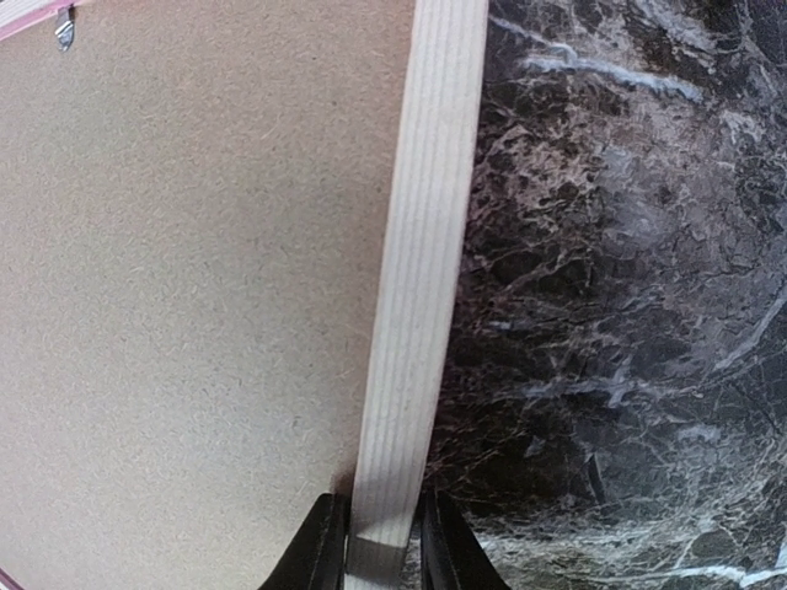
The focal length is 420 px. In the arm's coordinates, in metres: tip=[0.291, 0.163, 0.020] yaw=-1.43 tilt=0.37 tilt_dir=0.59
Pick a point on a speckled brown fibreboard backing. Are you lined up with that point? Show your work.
Speckled brown fibreboard backing: pixel (183, 309)
Where the gripper would land: (383, 509)
Offset right in the picture: about -0.051 m
Offset up in the picture: about 0.048 m
Picture right, in the arm's axes = (cos(yaw), sin(yaw)) = (cos(-1.43), sin(-1.43)) = (0.140, -0.990)
Picture up, in the arm's axes = (-sin(yaw), cos(yaw)) = (0.990, 0.140)
Move = offset right * picture right + offset up * picture up = -0.051 * (0.140, -0.990) + 0.048 * (0.990, 0.140) = (0.040, 0.057) m
Goal = tip + move = (0.291, 0.163) + (0.040, 0.057) = (0.331, 0.220) m
Distance to move = sqrt(0.040^2 + 0.057^2) = 0.070 m
Lined up (within 0.02 m)? 0.070 >= 0.02, so no
